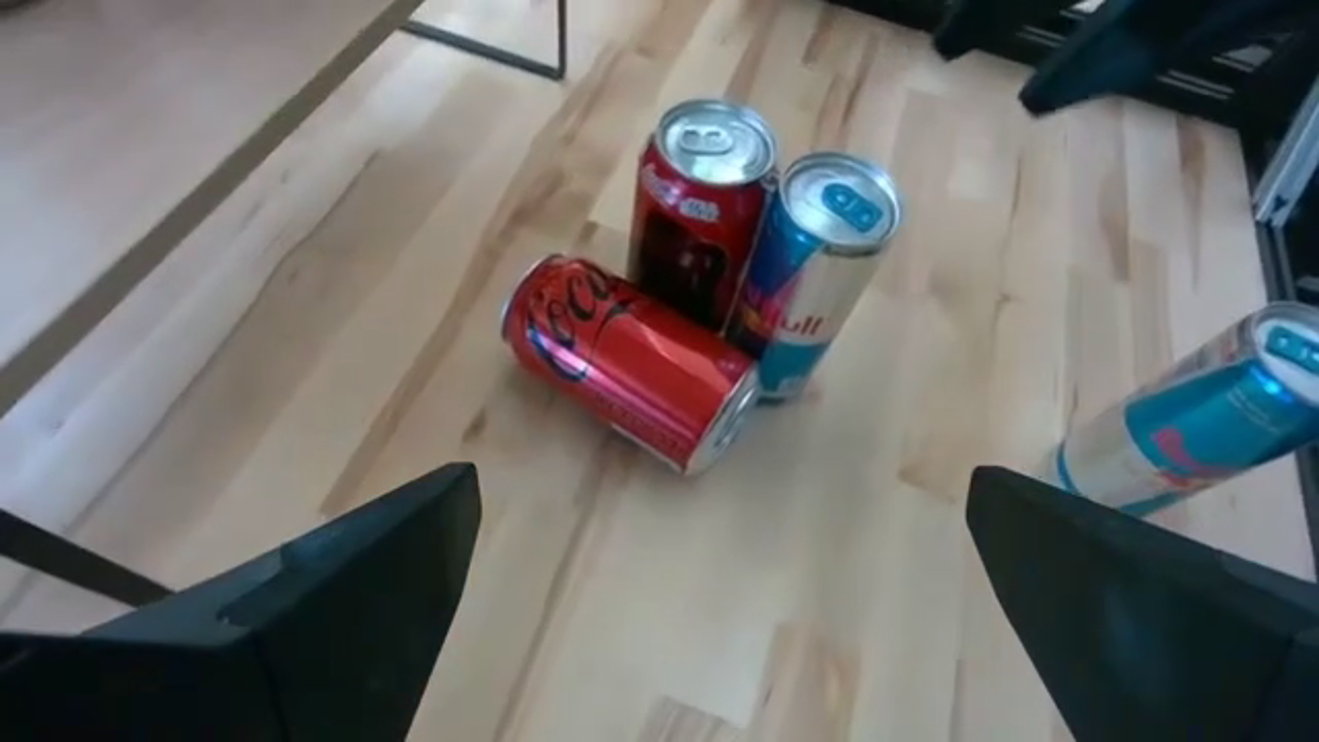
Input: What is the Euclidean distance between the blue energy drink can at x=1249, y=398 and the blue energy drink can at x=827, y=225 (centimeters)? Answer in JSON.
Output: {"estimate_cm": 17.9}
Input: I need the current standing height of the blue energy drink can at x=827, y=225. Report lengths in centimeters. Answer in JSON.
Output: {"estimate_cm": 13.4}
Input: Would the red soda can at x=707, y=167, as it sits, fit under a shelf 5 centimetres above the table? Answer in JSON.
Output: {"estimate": false}
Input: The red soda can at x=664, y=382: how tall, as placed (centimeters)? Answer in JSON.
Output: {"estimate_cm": 6.6}
